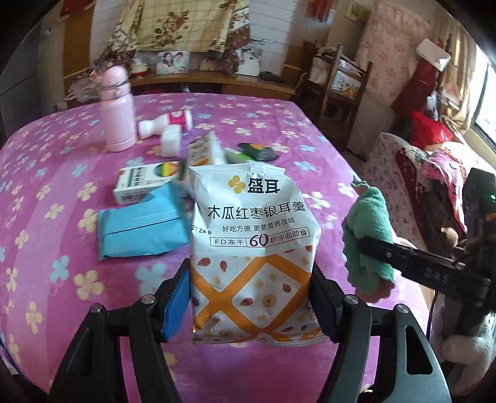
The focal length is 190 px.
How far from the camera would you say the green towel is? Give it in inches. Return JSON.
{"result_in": 7}
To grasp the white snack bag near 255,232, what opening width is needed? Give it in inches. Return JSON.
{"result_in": 3}
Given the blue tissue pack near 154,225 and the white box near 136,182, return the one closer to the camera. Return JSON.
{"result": "blue tissue pack"}
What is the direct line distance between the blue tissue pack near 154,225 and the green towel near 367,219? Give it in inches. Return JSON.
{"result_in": 9}
